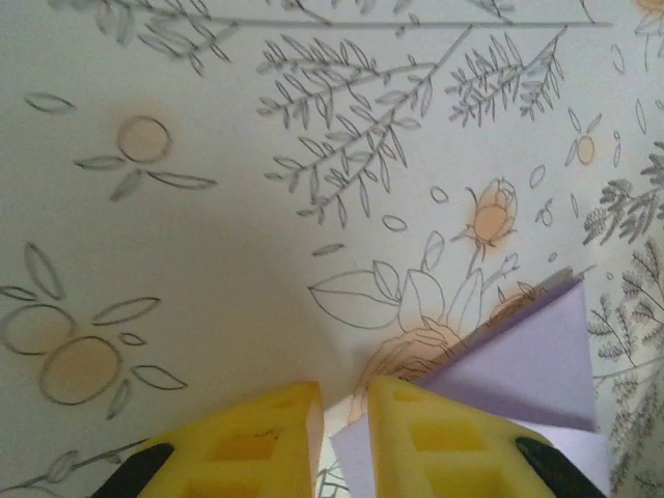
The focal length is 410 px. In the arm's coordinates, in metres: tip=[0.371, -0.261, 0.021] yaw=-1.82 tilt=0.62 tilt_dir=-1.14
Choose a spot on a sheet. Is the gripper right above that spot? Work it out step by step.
Sheet: pixel (529, 354)
Going straight down, the gripper lands at: (335, 391)
Error right in the image ≈ 0.069 m
Error up in the image ≈ -0.002 m
Image right, in the arm's axes = (cos(yaw), sin(yaw)) = (cos(-1.82), sin(-1.82)) = (-0.247, -0.969)
Image up, in the arm's axes = (-sin(yaw), cos(yaw)) = (0.969, -0.247)
Move = error right * image right + error up * image up = 0.069 * (-0.247, -0.969) + (-0.002) * (0.969, -0.247) = (-0.019, -0.066) m
New position = tip + move = (0.371, -0.261) + (-0.019, -0.066) = (0.352, -0.327) m
Length of the move = sqrt((-0.019)^2 + (-0.066)^2) = 0.069 m
Lined up (within 0.02 m)? 0.069 >= 0.02, so no
